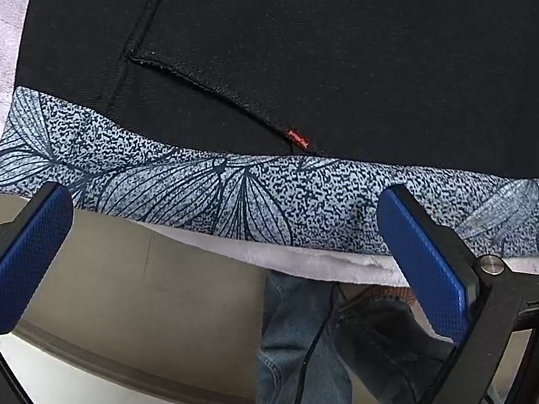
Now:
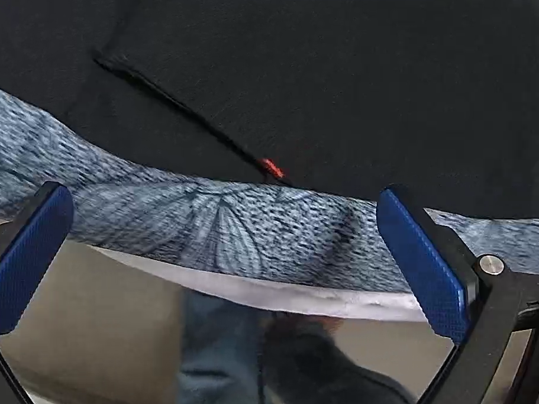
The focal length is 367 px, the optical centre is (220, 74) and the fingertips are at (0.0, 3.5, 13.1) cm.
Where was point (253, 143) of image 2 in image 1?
[276, 116]
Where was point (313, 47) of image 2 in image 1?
[327, 19]
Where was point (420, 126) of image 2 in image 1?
[443, 86]
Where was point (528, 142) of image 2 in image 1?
out of view
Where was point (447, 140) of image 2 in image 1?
[472, 98]
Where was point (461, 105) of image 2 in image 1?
[485, 62]
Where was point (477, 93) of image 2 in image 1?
[502, 48]
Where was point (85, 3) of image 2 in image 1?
[111, 9]
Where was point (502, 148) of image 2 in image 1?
[536, 103]
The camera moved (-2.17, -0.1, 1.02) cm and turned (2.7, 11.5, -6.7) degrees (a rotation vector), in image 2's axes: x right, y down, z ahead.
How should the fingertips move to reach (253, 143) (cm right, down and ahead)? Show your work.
Match in image 1: (276, 116)
Lens distortion: small
Corrected for the turn = (276, 116) rotated by (-2.7, -11.5, 6.7) degrees = (196, 135)
Shift in x = 196 - 253 = -57 px
Pixels from centre = 196 - 220 = -24 px
Depth = (focal length × move right - pixels from centre × move ahead) / shift = (367 × (-2.17) - (-24) × 1.02) / (-57) = (-796.39 - (-24.48)) / (-57) = -771.91 / (-57) = 13.5 cm
Right of the camera = (x - centre x) × depth / focal length = (253 - 220) × 13.5 / 367 = 1.2 cm
Down from the camera = (y - centre y) × depth / focal length = (143 - 74) × 13.5 / 367 = 2.5 cm
Offset = (right, down, depth) - fingertips = (1.2, 2.5, 13.5) - (0.0, 3.5, 13.1) = (1.2, -1.0, 0.4) cm
Would the fingertips close on that exact spot? maybe
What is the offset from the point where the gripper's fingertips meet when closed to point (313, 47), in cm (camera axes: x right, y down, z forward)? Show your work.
Match in image 1: (327, 19)
Lens distortion: small
Corrected for the turn = (327, 19) rotated by (-2.7, -11.5, 6.7) degrees = (255, 46)
Shift in x = 255 - 313 = -58 px
Pixels from centre = 255 - 220 = 35 px
Depth = (focal length × move right - pixels from centre × move ahead) / shift = (367 × (-2.17) - 35 × 1.02) / (-58) = (-796.39 - 35.7) / (-58) = -832.09 / (-58) = 14.3 cm
Right of the camera = (x - centre x) × depth / focal length = (313 - 220) × 14.3 / 367 = 3.6 cm
Down from the camera = (y - centre y) × depth / focal length = (47 - 74) × 14.3 / 367 = -1.1 cm
Offset = (right, down, depth) - fingertips = (3.6, -1.1, 14.3) - (0.0, 3.5, 13.1) = (3.6, -4.6, 1.2) cm
Would the fingertips close on that exact spot? no
